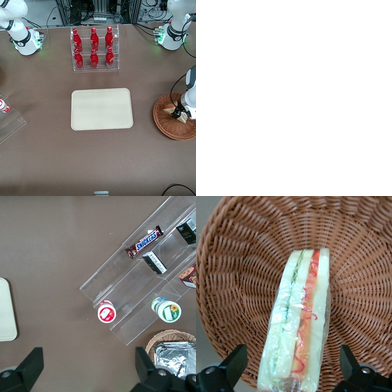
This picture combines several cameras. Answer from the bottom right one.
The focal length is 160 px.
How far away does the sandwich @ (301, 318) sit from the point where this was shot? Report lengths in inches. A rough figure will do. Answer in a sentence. In camera coordinates, the sandwich @ (301, 318) has a depth of 5 in.
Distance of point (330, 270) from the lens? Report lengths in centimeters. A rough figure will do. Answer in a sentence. The camera is separated from point (330, 270) by 21 cm.
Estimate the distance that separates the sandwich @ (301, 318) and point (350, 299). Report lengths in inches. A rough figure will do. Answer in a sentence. The distance of the sandwich @ (301, 318) from point (350, 299) is about 4 in.
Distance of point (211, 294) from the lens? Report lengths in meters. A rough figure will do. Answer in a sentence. From the lens, point (211, 294) is about 0.21 m away.
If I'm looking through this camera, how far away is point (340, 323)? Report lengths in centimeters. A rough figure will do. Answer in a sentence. The range from the camera to point (340, 323) is 22 cm.
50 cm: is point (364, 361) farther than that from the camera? nope
